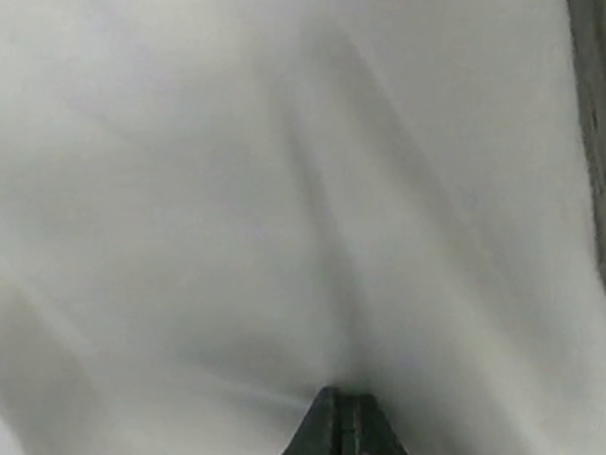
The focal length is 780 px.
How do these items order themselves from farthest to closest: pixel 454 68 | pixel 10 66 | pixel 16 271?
pixel 16 271, pixel 10 66, pixel 454 68

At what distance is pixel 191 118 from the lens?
123 mm

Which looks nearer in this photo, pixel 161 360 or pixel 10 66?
pixel 10 66

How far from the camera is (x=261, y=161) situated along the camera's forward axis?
0.12 m

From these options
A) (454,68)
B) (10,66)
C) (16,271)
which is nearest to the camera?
(454,68)

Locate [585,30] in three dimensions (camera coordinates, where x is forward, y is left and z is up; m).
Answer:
(0.101, -0.036, 0.025)

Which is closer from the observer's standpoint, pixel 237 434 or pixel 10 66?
pixel 10 66

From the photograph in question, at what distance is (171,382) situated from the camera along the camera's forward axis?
0.15 meters

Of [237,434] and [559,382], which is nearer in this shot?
[559,382]

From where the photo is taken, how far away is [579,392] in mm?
129

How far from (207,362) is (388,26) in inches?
2.90

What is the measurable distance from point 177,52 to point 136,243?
0.04m

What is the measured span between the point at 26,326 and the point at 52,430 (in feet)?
0.09

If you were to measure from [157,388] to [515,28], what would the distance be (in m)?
0.10

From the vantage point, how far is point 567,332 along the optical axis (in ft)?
0.41

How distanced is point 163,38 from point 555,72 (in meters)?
0.06

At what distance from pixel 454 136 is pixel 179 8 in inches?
1.68

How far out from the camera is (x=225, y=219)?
0.13 metres

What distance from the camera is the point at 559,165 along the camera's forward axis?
0.11 meters

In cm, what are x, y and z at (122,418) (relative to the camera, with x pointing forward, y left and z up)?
(16.4, 3.8, -4.0)

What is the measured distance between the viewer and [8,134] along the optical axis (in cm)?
13.4

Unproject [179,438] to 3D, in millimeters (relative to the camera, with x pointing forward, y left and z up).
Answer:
(163, 26, -44)

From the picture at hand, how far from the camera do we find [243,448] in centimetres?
16.0
